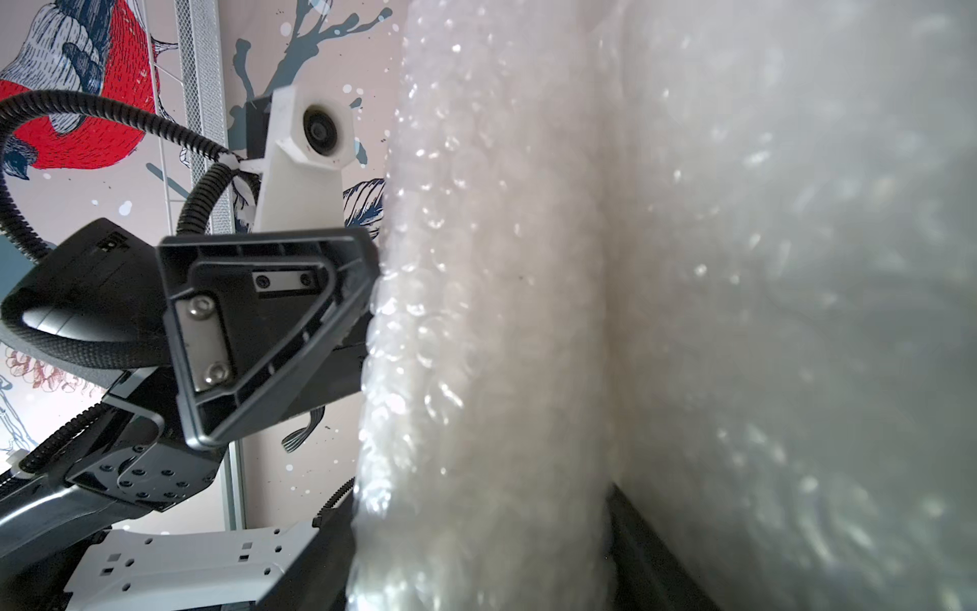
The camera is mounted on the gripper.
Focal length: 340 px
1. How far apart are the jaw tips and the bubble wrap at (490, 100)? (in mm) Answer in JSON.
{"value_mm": 93}
